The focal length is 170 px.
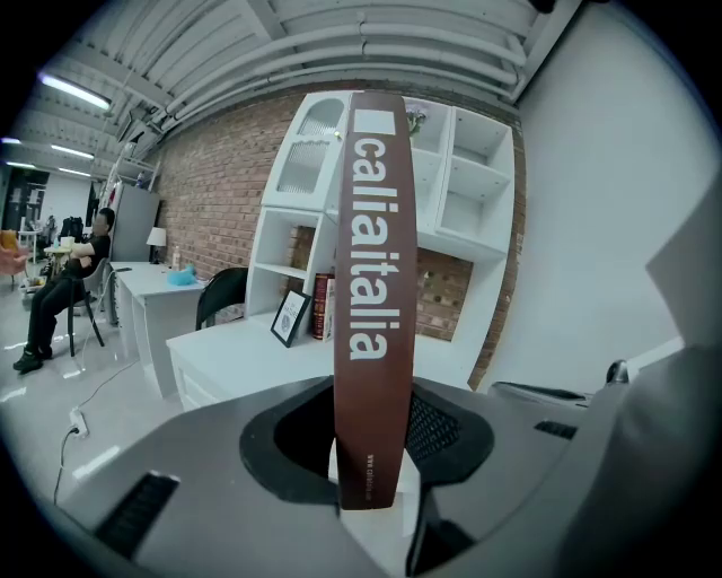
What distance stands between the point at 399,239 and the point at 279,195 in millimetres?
738

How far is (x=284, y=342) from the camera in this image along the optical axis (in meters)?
0.578

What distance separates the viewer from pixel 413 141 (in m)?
0.630

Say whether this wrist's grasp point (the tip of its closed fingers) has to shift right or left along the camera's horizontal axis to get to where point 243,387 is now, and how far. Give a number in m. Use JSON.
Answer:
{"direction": "left", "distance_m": 0.299}

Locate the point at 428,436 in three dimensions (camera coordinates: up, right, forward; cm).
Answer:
(-7.1, 3.2, 6.5)

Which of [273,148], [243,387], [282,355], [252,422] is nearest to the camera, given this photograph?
[252,422]

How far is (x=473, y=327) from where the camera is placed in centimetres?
64.6

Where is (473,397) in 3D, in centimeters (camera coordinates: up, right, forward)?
(-5.3, 5.5, 6.8)

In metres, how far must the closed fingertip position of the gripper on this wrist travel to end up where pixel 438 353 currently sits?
0.809

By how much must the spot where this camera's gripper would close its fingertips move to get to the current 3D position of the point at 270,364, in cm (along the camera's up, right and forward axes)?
(-16.7, -28.7, 34.5)

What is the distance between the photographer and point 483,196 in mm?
663

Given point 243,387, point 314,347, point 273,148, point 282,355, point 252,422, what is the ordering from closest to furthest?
point 252,422
point 243,387
point 282,355
point 314,347
point 273,148

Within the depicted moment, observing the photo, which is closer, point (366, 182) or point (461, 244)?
point (366, 182)

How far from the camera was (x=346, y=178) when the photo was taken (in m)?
0.079

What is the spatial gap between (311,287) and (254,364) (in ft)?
1.146

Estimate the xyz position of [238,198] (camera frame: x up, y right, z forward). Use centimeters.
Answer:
(68.5, -91.4, 100.3)

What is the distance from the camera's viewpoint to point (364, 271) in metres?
0.077

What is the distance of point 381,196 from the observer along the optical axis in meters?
0.078

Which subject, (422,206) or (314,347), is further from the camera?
(422,206)

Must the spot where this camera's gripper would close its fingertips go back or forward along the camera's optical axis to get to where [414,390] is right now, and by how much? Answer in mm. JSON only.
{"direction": "back", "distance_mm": 28}

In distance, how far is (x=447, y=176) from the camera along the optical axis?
0.514 metres

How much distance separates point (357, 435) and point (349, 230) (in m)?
0.105

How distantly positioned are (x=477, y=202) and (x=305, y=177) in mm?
833

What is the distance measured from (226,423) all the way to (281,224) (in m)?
0.872

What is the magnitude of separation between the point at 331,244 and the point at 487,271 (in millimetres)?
700

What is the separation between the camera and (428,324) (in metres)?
0.878
